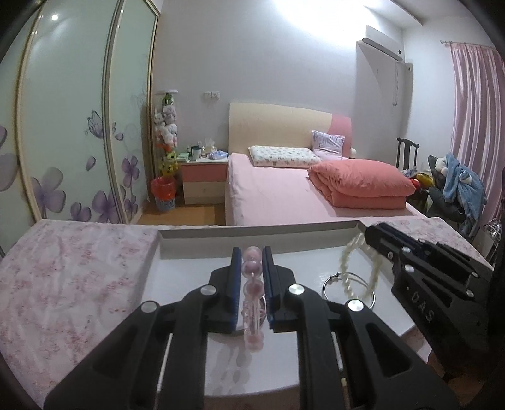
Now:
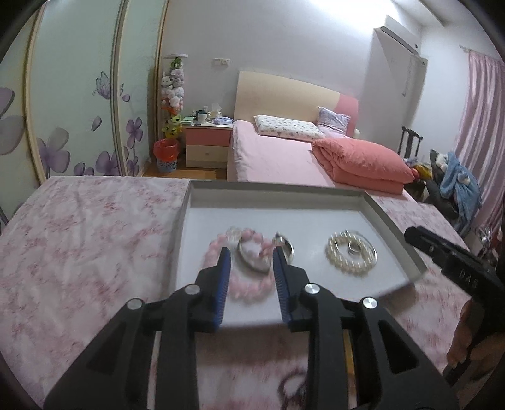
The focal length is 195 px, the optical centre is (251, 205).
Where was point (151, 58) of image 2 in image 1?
[143, 95]
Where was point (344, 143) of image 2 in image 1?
[340, 165]
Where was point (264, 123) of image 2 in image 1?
[259, 154]
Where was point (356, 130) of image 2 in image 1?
[352, 149]
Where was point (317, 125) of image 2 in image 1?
[312, 149]
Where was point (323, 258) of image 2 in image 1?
hidden
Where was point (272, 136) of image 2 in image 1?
[267, 166]
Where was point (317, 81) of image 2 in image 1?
[307, 104]
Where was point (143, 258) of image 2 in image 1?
[110, 312]
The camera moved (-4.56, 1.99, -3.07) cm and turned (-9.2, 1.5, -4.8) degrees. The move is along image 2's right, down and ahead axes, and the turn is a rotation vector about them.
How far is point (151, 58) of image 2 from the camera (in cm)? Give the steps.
In image 1: (143, 95)
Lens distortion: too large to triangulate
Depth ≈ 129.3 cm
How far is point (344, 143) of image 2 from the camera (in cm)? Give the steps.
In image 1: (340, 165)
Lens distortion: too large to triangulate
Depth ≈ 116.6 cm
